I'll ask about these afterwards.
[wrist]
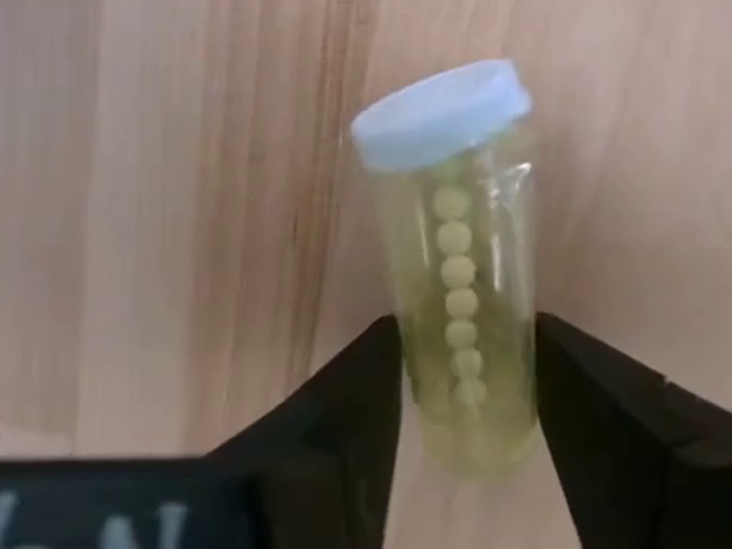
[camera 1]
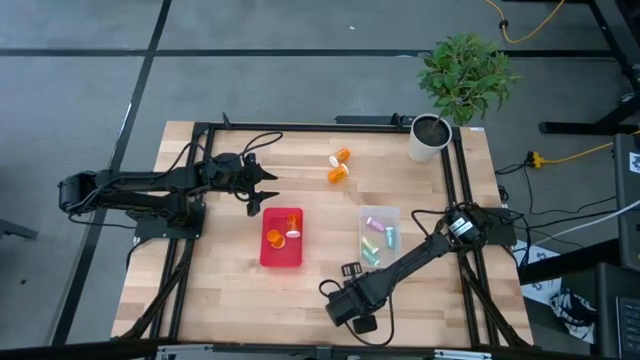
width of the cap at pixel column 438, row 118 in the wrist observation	14 mm
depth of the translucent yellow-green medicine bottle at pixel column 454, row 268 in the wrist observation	95 mm
